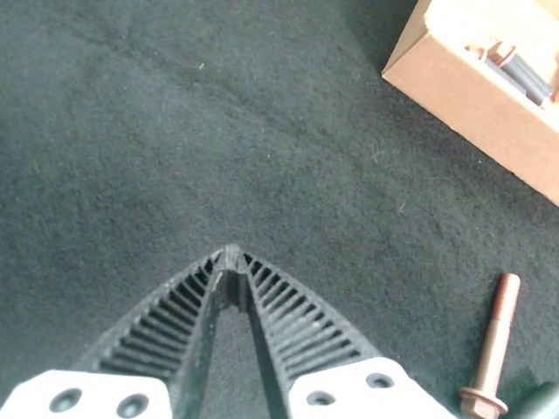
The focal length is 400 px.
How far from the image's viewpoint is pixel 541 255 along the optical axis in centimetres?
21.3

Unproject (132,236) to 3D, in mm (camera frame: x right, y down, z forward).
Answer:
(-54, 13, 155)

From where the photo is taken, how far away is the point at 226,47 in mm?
191

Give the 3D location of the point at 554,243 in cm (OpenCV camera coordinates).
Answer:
(15.5, 2.3, 21.7)

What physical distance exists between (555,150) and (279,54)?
14.6 centimetres

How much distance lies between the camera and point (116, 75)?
6.78 inches

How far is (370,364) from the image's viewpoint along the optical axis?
0.080 metres

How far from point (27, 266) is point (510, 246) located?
222 mm

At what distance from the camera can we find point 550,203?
0.225 m

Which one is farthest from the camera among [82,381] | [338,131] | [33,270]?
[338,131]

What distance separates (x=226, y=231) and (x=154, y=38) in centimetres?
9.5

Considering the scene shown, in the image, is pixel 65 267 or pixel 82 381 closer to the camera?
pixel 82 381

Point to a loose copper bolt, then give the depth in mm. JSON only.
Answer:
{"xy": [493, 348], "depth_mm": 180}

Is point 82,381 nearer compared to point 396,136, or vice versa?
point 82,381

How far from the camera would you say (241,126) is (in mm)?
182

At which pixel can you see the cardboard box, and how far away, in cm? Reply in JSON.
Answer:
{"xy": [472, 96], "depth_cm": 19.6}

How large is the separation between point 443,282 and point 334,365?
0.419 feet

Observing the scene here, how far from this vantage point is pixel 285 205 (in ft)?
0.583

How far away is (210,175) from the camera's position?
171mm
